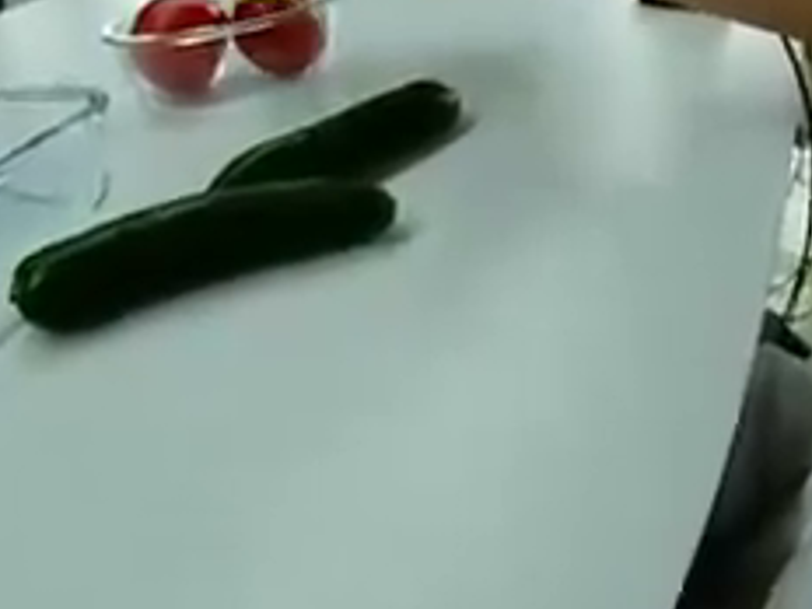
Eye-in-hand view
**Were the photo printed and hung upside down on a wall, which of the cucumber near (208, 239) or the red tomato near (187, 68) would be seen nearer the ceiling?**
The cucumber

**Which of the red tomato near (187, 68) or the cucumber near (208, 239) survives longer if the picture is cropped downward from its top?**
The cucumber

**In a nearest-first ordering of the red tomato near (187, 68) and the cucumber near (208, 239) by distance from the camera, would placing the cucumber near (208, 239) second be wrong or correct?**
Wrong

